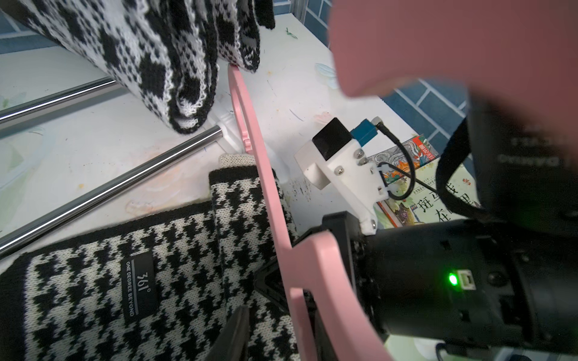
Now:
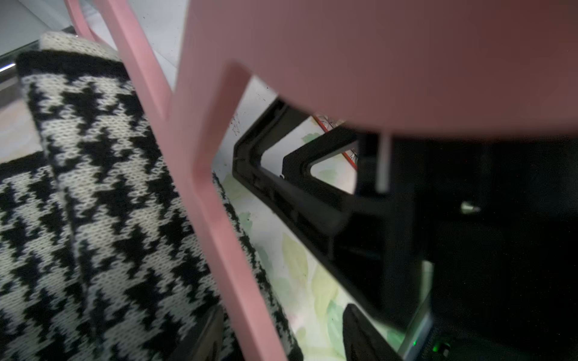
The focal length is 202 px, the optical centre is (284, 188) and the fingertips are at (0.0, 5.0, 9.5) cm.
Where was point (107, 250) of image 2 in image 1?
[236, 284]
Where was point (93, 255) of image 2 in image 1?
[230, 286]
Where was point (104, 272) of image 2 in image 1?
[233, 296]
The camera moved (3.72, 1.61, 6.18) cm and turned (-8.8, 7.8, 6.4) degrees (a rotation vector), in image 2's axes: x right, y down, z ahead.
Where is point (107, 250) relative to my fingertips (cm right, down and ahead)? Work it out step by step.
In image 1: (236, 284)
Lens distortion: small
Corrected for the turn = (236, 284) rotated by (8.8, -7.8, -6.4) degrees = (219, 257)
Parallax in x = 219 − 107 = 112 px
Pixels from centre = 219 − 284 = -65 px
Depth = (focal length × move right − pixels from centre × move ahead) / parallax = (202 × 3.72 − (-65) × 6.18) / 112 = (751.44 − (-401.7)) / 112 = 1153.14 / 112 = 10.3 cm
Right of the camera ≈ -9.0 cm
Down from the camera ≈ 3.0 cm
From the fingertips = (right, down, depth) − fingertips = (-9.0, 3.0, 10.3) − (0.0, 5.0, 9.5) = (-9.0, -2.0, 0.8) cm
Would closing now pinch that exact spot? no
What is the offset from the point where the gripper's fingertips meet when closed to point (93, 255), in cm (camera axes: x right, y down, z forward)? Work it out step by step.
In image 1: (230, 286)
Lens distortion: small
Corrected for the turn = (230, 286) rotated by (8.8, -7.8, -6.4) degrees = (213, 260)
Parallax in x = 213 − 93 = 120 px
Pixels from centre = 213 − 284 = -71 px
Depth = (focal length × move right − pixels from centre × move ahead) / parallax = (202 × 3.72 − (-71) × 6.18) / 120 = (751.44 − (-438.78)) / 120 = 1190.22 / 120 = 9.9 cm
Right of the camera ≈ -9.4 cm
Down from the camera ≈ 3.0 cm
From the fingertips = (right, down, depth) − fingertips = (-9.4, 3.0, 9.9) − (0.0, 5.0, 9.5) = (-9.4, -2.0, 0.4) cm
Would closing now pinch that exact spot? no
